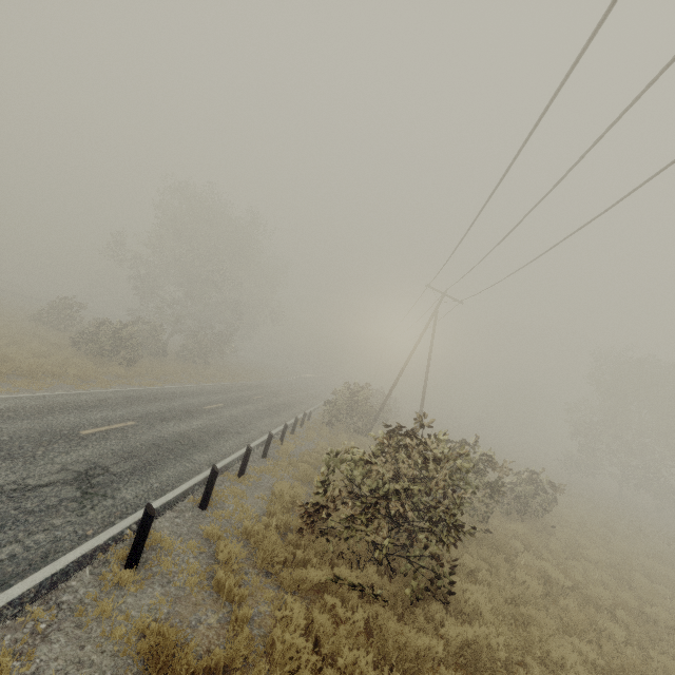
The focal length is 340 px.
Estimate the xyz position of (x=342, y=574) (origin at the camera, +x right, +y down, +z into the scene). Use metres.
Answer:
(0.10, 4.82, 6.88)

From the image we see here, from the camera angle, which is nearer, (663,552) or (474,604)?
(474,604)

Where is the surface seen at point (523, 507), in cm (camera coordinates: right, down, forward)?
(875, 801, 1587)

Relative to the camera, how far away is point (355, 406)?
2278 cm

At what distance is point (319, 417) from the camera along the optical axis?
2670 centimetres

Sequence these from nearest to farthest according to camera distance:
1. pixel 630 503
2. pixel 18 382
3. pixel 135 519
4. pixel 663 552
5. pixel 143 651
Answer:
pixel 143 651 < pixel 135 519 < pixel 18 382 < pixel 663 552 < pixel 630 503

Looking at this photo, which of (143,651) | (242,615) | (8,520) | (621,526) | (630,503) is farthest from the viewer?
(630,503)

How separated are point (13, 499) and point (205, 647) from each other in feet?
14.7

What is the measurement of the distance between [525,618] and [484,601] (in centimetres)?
93

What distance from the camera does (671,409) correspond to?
30.9 m

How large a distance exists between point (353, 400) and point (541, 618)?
16.0 meters

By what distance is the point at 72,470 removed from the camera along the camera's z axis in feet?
25.1

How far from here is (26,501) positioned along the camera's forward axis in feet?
20.4

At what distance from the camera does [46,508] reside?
6.21 meters

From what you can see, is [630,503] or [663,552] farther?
[630,503]

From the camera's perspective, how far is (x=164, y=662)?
4227mm

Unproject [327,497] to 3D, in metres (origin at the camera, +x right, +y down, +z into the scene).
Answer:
(-0.24, 3.75, 7.92)

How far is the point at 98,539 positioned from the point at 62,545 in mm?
533

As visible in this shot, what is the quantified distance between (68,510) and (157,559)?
1980mm

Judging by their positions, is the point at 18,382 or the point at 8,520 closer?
the point at 8,520

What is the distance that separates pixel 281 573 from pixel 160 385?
1651cm
